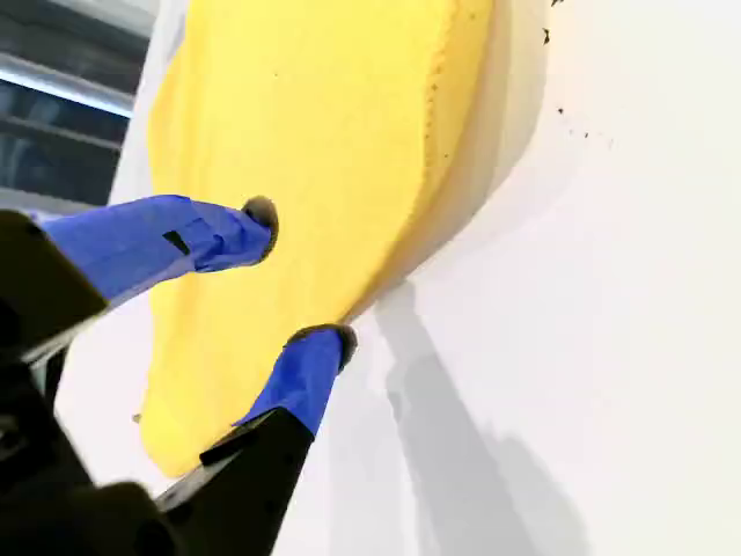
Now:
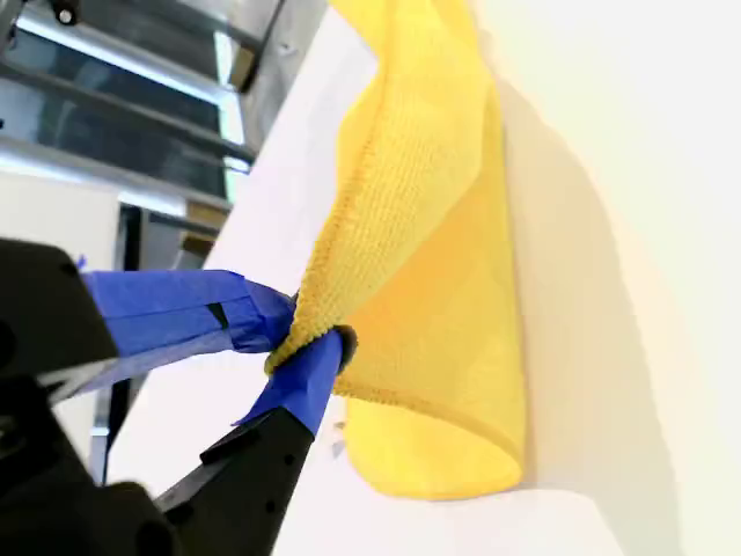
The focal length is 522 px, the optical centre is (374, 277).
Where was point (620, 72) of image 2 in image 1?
out of view
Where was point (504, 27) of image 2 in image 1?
out of view
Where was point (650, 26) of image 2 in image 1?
out of view
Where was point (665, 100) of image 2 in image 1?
out of view
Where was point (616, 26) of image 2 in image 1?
out of view
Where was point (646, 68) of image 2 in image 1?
out of view
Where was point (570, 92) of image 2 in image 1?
out of view
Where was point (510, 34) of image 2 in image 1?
out of view
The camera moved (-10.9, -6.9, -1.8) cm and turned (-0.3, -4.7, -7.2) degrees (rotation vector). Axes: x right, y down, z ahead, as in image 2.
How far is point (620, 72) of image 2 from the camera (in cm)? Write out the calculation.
Same point in image 1: out of view, so can't triangulate
Depth by eye ~ 23.7 cm
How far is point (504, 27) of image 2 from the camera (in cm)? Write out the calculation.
Same point in image 1: out of view, so can't triangulate
Depth by eye ~ 30.1 cm
